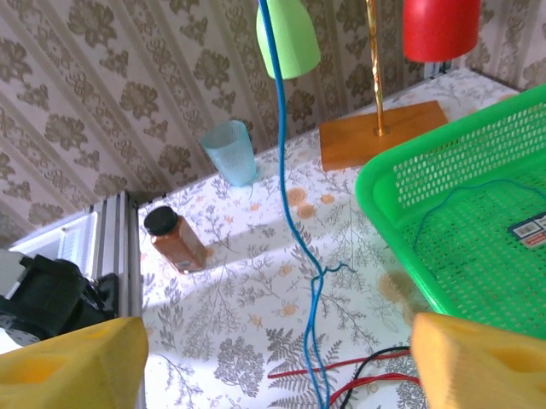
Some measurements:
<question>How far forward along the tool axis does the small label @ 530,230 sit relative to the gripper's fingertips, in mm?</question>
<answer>266</answer>
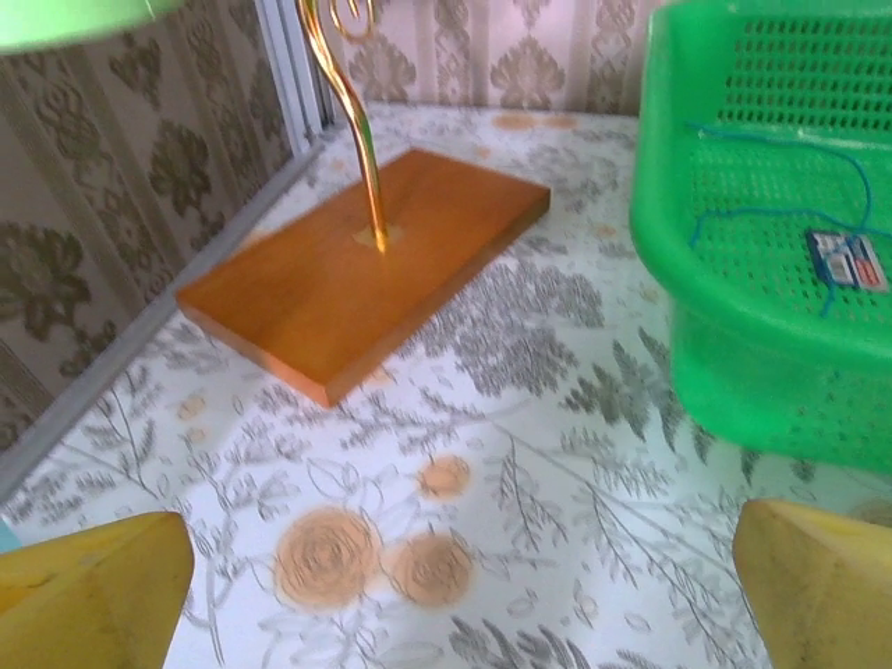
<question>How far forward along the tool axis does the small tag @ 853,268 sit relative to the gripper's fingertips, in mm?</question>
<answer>222</answer>
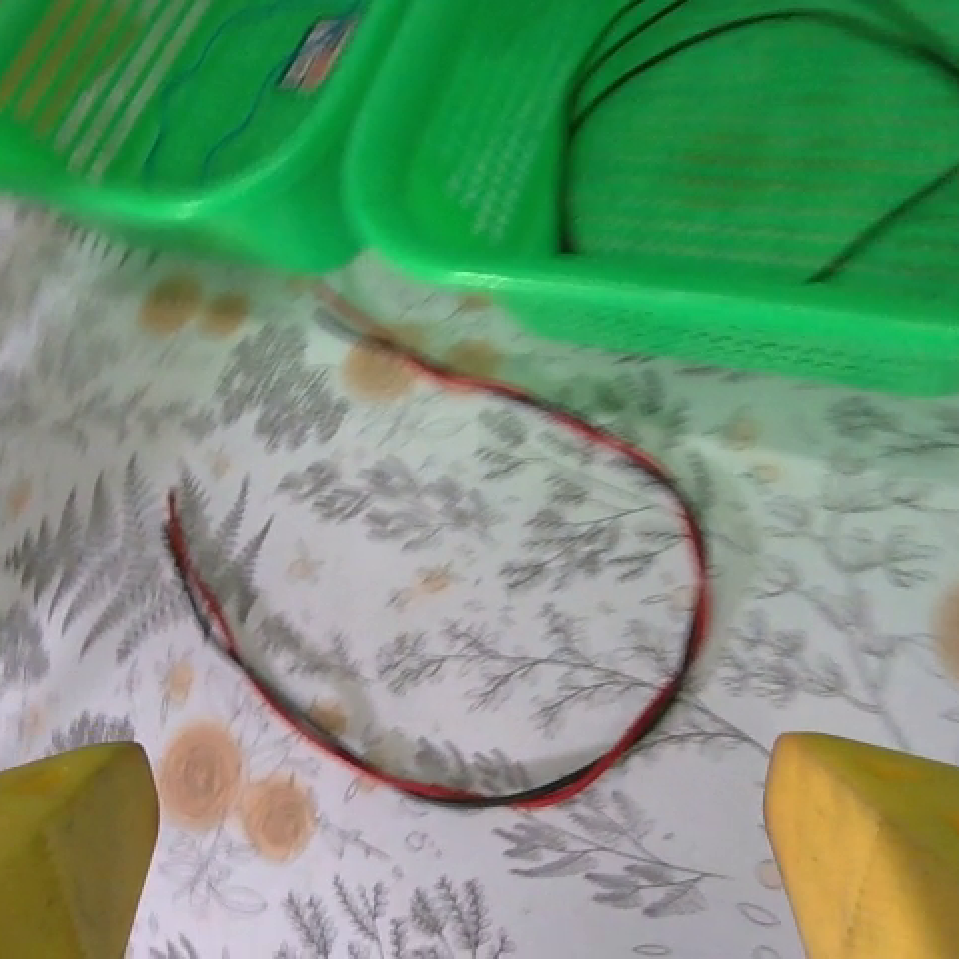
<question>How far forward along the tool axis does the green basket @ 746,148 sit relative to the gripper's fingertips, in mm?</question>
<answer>296</answer>
